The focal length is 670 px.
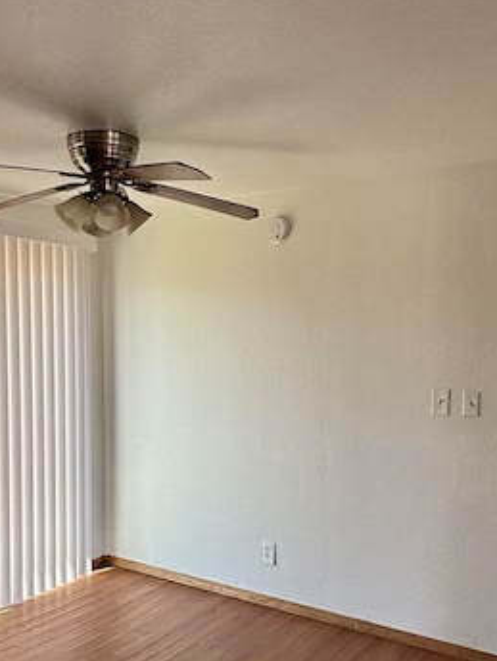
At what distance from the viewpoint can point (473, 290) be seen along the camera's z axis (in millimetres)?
3133

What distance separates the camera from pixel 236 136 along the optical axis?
2767mm

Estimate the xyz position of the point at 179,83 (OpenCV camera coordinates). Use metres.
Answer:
(-0.22, -0.77, 2.18)

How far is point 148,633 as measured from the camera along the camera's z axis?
336cm

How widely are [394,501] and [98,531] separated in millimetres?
2096

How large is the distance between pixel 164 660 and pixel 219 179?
2376 mm

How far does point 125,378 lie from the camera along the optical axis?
14.3 ft

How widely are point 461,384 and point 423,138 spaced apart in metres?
1.12

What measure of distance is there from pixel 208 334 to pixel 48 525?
1531 millimetres

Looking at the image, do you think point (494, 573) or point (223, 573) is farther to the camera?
point (223, 573)

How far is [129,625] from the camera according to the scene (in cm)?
346

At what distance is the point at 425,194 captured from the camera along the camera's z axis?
3259 mm

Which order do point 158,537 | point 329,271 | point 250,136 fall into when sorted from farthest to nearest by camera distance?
1. point 158,537
2. point 329,271
3. point 250,136

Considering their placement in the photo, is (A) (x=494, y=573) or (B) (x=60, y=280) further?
(B) (x=60, y=280)

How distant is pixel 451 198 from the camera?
3190mm

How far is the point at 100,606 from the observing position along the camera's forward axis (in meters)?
3.73

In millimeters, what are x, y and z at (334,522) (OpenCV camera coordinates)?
(454, 1032, 3498)

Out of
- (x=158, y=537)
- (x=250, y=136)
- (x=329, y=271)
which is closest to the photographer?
(x=250, y=136)

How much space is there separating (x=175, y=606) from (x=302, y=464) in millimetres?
1110

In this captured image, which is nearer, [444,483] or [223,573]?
[444,483]

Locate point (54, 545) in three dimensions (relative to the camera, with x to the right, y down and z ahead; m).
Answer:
(-1.20, 1.34, 4.03)

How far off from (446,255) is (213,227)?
1352mm

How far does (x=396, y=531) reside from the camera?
332 centimetres
